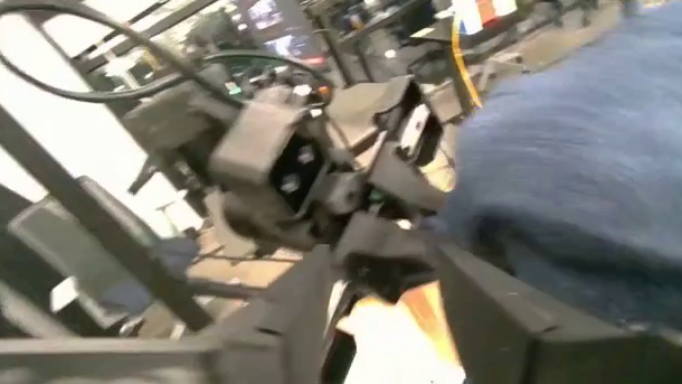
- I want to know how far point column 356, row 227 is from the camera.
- Its depth is about 0.183 meters.
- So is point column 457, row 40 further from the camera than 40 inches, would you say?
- yes
